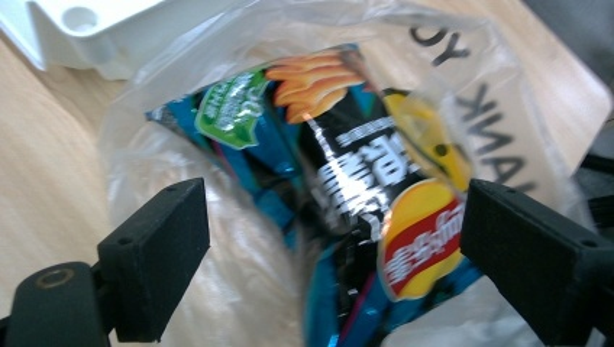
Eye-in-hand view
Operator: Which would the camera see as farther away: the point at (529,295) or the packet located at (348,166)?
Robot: The packet located at (348,166).
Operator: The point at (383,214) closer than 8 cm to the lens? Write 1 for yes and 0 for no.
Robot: 0
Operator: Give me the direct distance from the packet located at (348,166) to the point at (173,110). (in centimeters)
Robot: Around 11.2 cm.
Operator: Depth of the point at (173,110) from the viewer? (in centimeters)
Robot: Around 18.5 cm.
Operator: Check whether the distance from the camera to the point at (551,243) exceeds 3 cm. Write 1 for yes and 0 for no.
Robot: 1
